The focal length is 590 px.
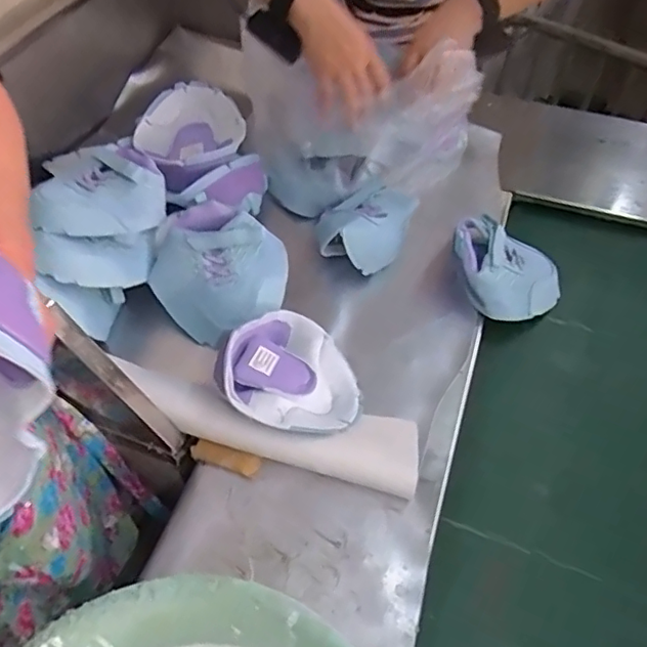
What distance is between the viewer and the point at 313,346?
644 millimetres

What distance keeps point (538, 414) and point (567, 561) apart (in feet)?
0.513

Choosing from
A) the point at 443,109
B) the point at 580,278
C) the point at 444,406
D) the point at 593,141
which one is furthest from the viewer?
the point at 593,141

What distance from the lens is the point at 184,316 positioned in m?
0.663

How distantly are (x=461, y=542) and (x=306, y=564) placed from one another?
15.6 centimetres

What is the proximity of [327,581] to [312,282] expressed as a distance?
1.185 ft

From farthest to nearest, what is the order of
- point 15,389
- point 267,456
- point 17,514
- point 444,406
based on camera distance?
1. point 444,406
2. point 267,456
3. point 17,514
4. point 15,389

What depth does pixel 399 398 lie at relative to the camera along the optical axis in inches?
25.31

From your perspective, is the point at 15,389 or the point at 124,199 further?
the point at 124,199

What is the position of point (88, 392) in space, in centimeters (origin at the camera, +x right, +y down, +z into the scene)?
(-23.9, 7.0, 60.2)

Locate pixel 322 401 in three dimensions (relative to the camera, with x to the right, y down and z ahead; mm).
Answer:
(-1, 83, 627)

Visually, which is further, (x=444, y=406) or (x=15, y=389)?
(x=444, y=406)

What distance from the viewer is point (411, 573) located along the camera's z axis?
1.770 feet

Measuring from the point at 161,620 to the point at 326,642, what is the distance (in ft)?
0.405

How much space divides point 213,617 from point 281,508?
0.145 meters

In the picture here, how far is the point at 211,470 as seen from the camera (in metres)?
0.591

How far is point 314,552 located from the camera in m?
0.549

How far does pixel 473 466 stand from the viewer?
0.619 m

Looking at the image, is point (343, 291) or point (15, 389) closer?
point (15, 389)

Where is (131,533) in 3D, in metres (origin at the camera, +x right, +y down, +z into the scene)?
(-0.210, 0.230, 0.646)

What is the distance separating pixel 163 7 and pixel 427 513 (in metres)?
0.873

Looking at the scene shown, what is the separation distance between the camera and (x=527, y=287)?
0.724 m

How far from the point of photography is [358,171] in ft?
2.514
